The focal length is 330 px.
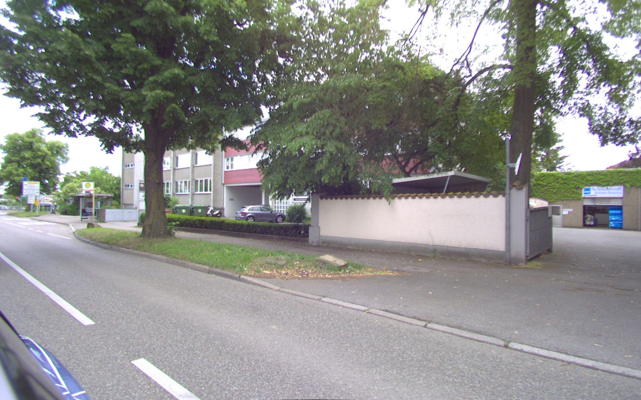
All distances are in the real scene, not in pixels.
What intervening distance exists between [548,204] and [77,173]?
65250mm

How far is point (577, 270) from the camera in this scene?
7270 mm

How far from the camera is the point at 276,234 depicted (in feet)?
46.1

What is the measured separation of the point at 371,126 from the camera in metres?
11.1

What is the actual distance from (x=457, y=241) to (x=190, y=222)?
1464cm

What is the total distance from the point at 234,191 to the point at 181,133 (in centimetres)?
2597

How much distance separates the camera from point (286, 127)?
10753 millimetres

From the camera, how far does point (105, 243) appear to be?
12.9 metres

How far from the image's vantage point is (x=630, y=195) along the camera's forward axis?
30.9 m

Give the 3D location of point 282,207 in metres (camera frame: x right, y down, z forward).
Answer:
(-3.17, 0.77, 31.61)

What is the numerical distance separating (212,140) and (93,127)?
202 inches

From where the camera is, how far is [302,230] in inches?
532

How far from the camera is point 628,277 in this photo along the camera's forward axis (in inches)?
258

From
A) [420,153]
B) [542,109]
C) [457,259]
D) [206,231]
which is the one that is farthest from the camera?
[206,231]

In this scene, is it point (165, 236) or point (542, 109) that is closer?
point (542, 109)

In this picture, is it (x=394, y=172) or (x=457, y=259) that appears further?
(x=394, y=172)

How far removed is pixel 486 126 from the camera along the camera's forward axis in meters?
11.9

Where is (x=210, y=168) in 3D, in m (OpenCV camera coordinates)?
(-11.98, -3.34, 37.93)

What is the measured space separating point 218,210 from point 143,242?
1019 inches

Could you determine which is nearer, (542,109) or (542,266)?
(542,266)

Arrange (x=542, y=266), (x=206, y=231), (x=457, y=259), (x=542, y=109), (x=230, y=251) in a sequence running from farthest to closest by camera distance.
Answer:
(x=206, y=231) → (x=542, y=109) → (x=230, y=251) → (x=457, y=259) → (x=542, y=266)

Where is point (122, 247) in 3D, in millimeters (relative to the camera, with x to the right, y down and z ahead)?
(-6647, 1630, 11474)

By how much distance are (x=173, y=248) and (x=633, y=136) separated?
48.3ft
